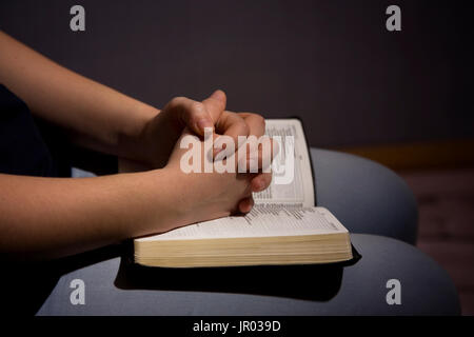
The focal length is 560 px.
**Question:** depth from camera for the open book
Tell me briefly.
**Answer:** 22.0 in.

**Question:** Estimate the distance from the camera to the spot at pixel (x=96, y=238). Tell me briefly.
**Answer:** Depth: 20.0 in.

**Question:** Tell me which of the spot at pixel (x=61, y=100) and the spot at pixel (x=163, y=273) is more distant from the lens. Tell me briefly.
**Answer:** The spot at pixel (x=61, y=100) is deeper.

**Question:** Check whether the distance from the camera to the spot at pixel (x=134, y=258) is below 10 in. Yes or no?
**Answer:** No

